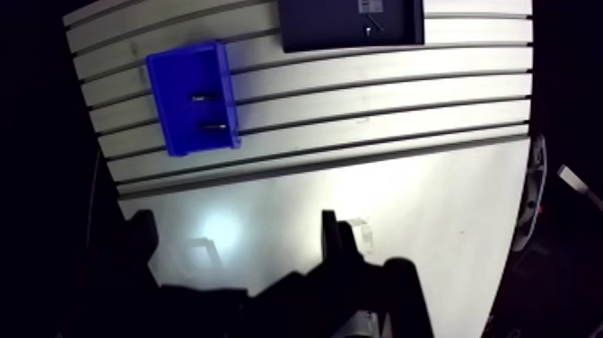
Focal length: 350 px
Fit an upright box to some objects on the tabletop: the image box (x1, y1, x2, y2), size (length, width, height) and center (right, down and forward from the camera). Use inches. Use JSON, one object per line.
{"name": "blue plastic bin", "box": [146, 42, 240, 156], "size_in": [6.3, 4.3, 2.9], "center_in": [-5.9, -4.0, 18.9]}

